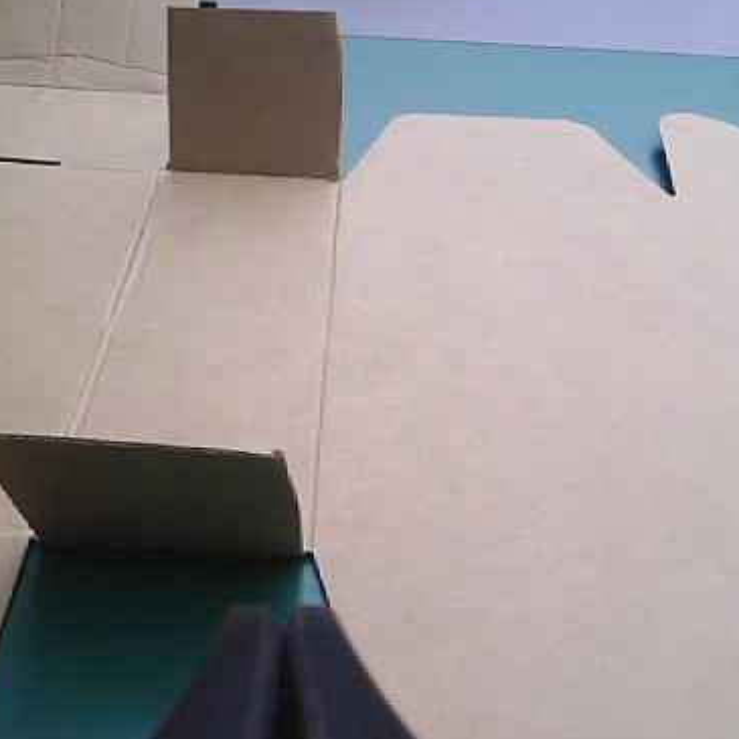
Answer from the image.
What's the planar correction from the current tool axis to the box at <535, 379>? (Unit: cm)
11.2 right and 6.4 down
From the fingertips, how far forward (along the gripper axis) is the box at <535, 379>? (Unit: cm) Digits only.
30.4
